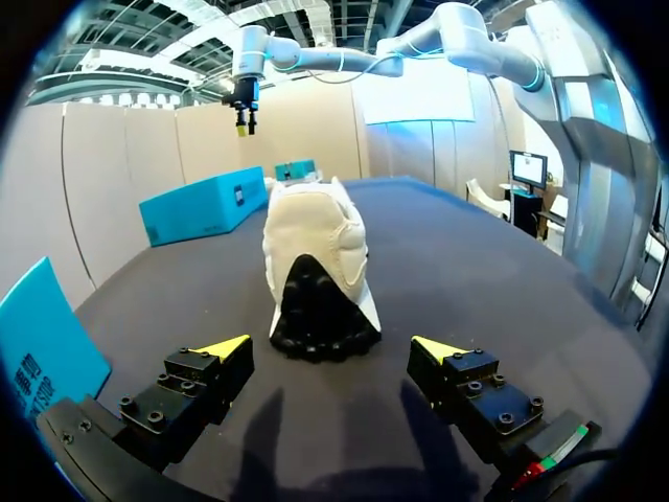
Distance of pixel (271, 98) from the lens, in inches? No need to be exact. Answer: 81 in, roughly.
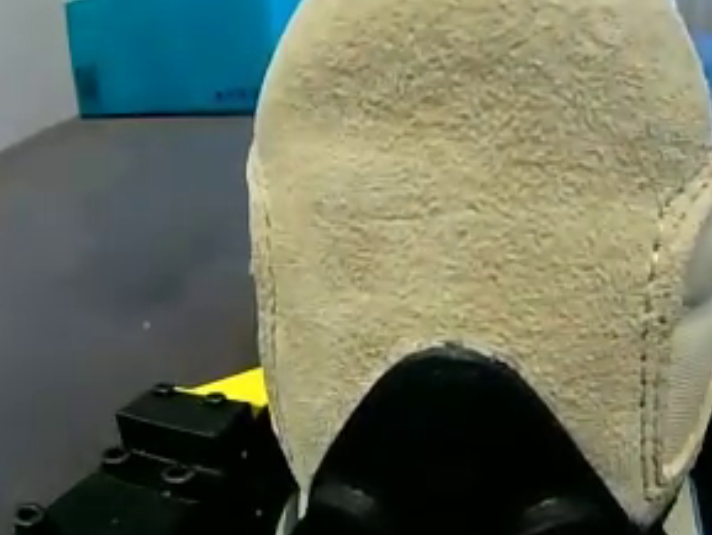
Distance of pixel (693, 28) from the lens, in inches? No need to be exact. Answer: 66 in, roughly.
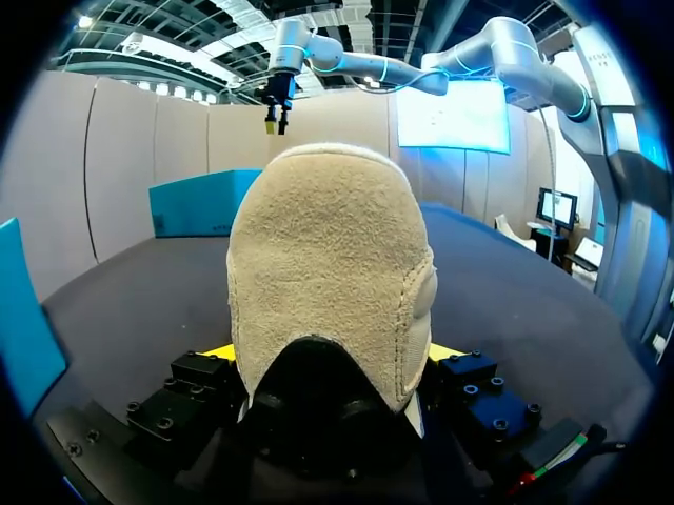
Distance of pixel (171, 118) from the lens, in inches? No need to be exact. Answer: 53 in, roughly.
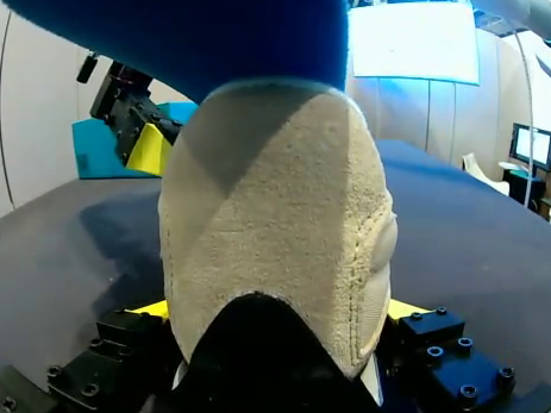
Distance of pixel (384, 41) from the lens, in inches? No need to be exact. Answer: 60 in, roughly.
